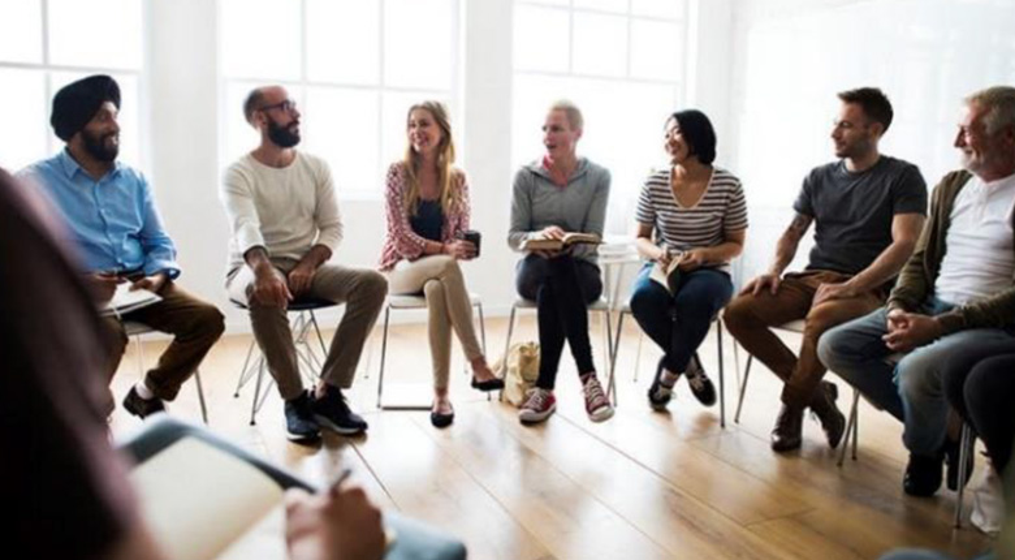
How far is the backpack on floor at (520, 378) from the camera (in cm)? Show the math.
Endpoints: (518, 342), (517, 409)
True size ~ 27.0 cm
Size in the image = sqrt((518 - 517)**2 + (409 - 342)**2) = 67 px
Focal length ~ 830 px
Depth = focal length * true size / size in the image = 830 * 27.0 / 67 = 334.5 cm
